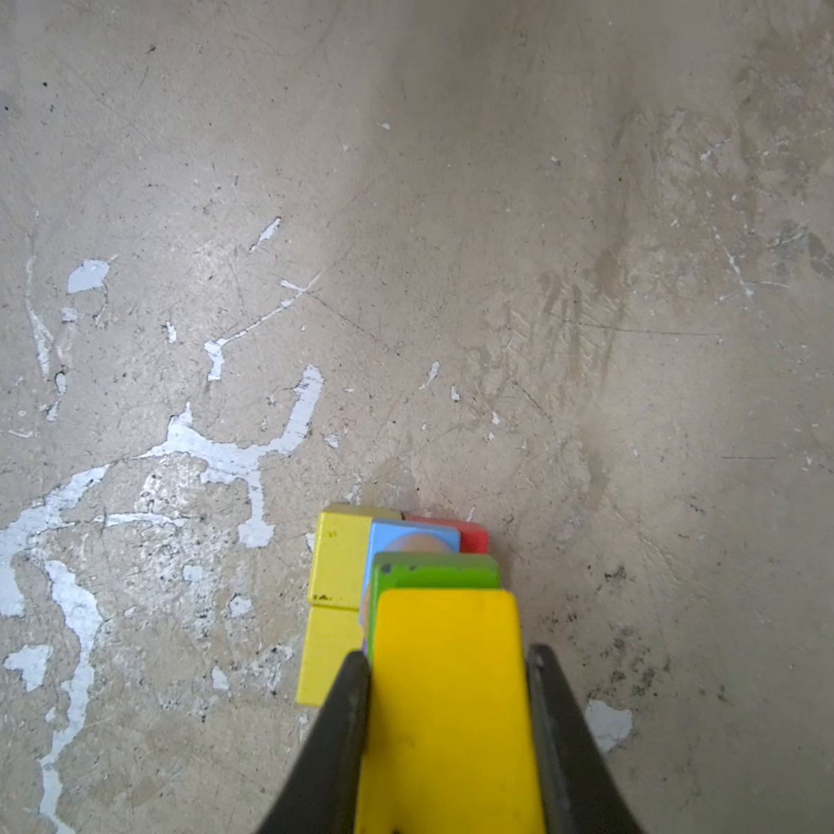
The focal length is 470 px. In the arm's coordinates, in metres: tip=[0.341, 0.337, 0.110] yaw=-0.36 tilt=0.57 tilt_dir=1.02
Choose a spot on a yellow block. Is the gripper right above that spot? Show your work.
Yellow block: pixel (450, 757)
Spot straight below the gripper: (432, 681)
Offset right in the image: about 0.001 m
Offset up in the image: about -0.005 m
Image right, in the arm's axes = (cos(yaw), sin(yaw)) = (cos(-0.36), sin(-0.36)) = (0.936, -0.352)
Image up, in the arm's axes = (-sin(yaw), cos(yaw)) = (0.352, 0.936)
Move = offset right * image right + offset up * image up = 0.001 * (0.936, -0.352) + (-0.005) * (0.352, 0.936) = (-0.001, -0.005) m
Target = tip + move = (0.341, 0.337) + (-0.001, -0.005) = (0.340, 0.332) m
Length of the move = sqrt((-0.001)^2 + (-0.005)^2) = 0.005 m
Lined up (within 0.02 m)? 0.005 < 0.02, so yes
